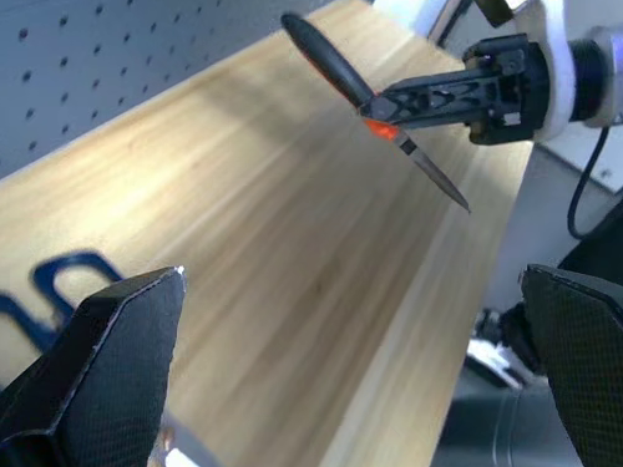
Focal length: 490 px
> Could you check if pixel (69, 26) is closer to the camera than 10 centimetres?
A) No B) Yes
A)
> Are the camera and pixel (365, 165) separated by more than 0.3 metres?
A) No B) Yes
B)
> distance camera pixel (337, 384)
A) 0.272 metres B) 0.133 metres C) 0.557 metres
A)
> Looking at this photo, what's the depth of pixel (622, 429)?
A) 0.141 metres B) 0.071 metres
B)
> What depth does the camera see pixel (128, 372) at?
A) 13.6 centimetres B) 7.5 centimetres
B)
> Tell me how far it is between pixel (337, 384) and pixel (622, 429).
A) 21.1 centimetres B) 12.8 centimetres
A)
